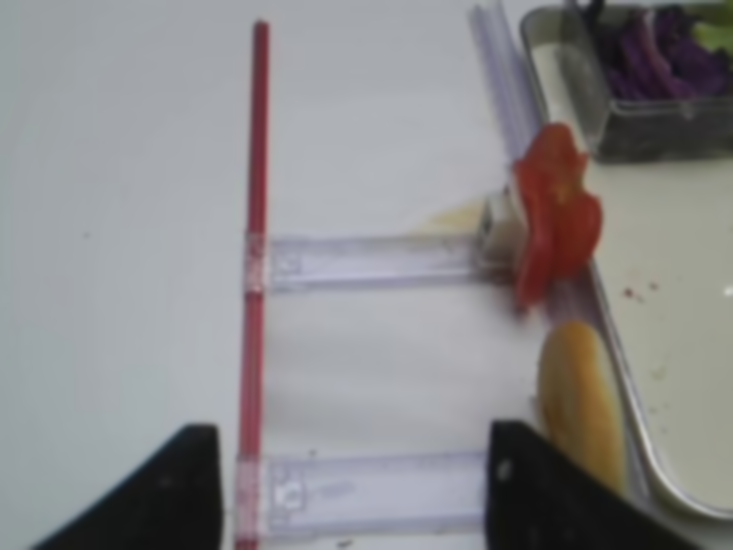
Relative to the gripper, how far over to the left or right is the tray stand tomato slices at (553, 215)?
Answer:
Probably 106 millimeters right.
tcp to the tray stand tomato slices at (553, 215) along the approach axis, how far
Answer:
254 millimeters in the pointing direction.
